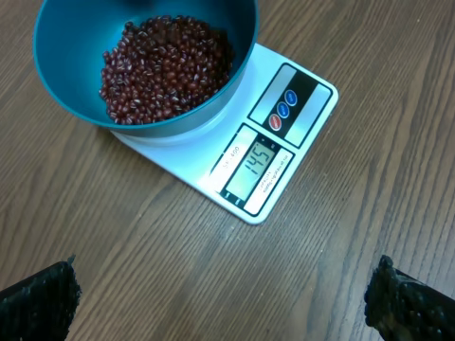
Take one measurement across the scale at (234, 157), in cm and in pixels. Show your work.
Physical size ≈ 15.2 cm
Edges: (185, 182), (269, 49)
Size in the image = sqrt((269 - 185)^2 + (182 - 49)^2) = 157 px
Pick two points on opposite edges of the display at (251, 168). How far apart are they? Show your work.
Physical size ≈ 5.1 cm
Edges: (235, 195), (265, 147)
Size in the image = sqrt((265 - 235)^2 + (195 - 147)^2) = 57 px
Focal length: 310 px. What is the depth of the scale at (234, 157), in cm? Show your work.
Depth = focal length * physical size / size in the image = 310 * 15.2 / 157 = 30.0 cm
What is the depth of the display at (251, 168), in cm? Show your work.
Depth = focal length * physical size / size in the image = 310 * 5.1 / 57 = 27.7 cm
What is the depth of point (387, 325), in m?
0.089
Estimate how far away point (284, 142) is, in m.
0.279
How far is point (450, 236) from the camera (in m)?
0.260
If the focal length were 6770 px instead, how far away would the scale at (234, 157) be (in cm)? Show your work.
Depth = focal length * physical size / size in the image = 6770 * 15.2 / 157 = 655.4 cm
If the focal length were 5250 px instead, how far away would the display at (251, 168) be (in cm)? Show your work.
Depth = focal length * physical size / size in the image = 5250 * 5.1 / 57 = 469.7 cm
